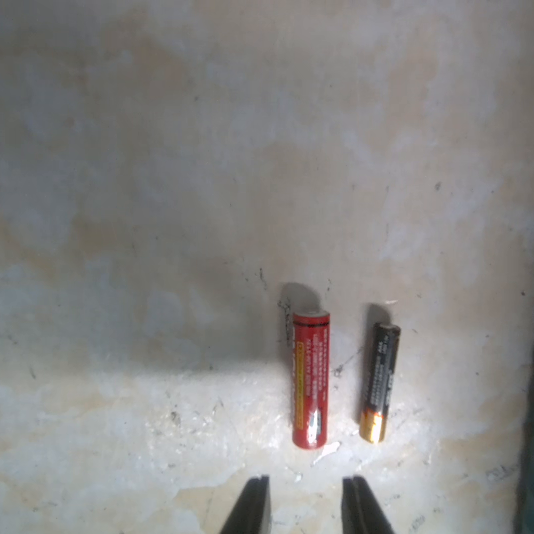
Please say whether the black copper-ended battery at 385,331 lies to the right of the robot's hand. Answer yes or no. Yes
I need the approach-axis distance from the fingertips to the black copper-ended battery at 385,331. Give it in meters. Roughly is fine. 0.04m in the pointing direction.
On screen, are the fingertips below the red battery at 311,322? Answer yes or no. Yes.
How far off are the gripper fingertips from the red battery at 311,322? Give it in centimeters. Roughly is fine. It measures 5cm.
